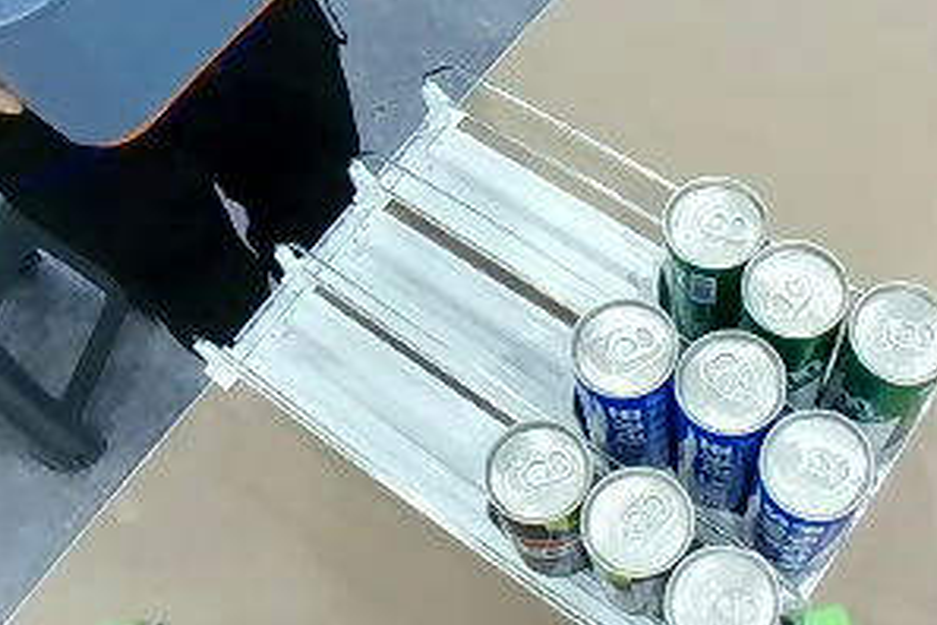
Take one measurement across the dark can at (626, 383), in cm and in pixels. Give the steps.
Real size ≈ 4.4 cm
Edges: (574, 382), (669, 385)
Apparent size = √((669 - 574)² + (385 - 382)²) = 95 px
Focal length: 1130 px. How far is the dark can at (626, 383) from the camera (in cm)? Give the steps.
Distance = focal length · real size / apparent size = 1130 · 4.4 / 95 = 52.3 cm
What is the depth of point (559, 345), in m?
0.678
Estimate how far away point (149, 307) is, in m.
1.082
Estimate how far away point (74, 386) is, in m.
1.663
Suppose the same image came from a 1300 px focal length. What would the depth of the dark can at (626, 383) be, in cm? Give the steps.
Distance = focal length · real size / apparent size = 1300 · 4.4 / 95 = 60.2 cm
